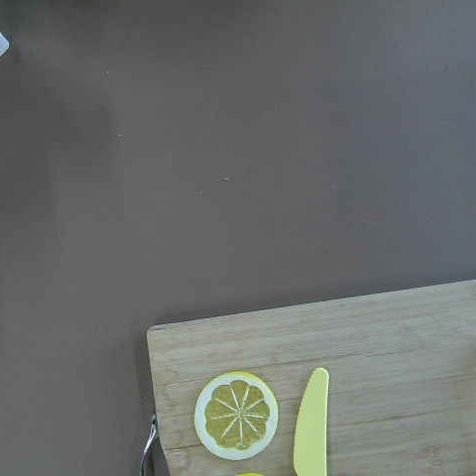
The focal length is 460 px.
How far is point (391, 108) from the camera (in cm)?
36.4
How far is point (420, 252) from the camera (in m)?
0.350
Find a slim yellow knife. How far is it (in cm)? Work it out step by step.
Position in the image: (308, 451)
Opposite edges: (296, 421), (325, 422)
Size in the image = √((325 - 296)² + (422 - 421)²) = 29 px
True size ≈ 2.0 cm
Depth = focal length · true size / size in the image = 460 · 2.0 / 29 = 31.7 cm
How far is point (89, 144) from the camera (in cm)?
36.3
